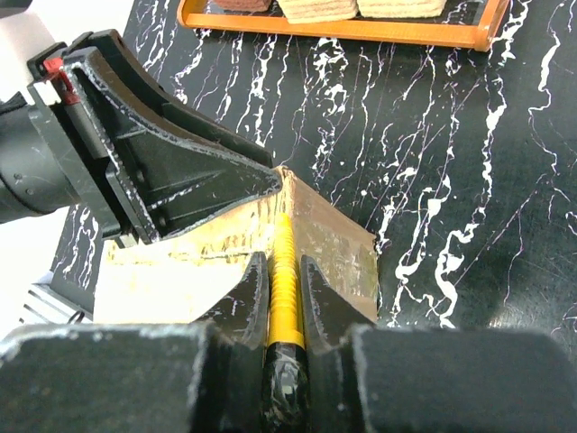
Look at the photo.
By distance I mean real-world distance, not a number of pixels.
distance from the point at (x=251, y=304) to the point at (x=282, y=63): 48.8 centimetres
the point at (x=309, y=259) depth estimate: 14.0 centimetres
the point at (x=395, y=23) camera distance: 41.0 centimetres
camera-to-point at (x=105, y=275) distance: 26.6 centimetres
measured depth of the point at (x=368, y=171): 41.9 centimetres
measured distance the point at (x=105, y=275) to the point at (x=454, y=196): 33.5 centimetres
